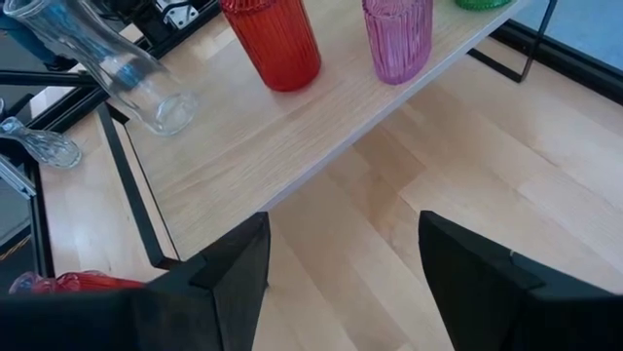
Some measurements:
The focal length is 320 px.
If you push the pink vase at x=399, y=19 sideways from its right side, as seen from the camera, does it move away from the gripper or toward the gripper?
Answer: toward the gripper
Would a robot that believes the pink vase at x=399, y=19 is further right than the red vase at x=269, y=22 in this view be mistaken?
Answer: no
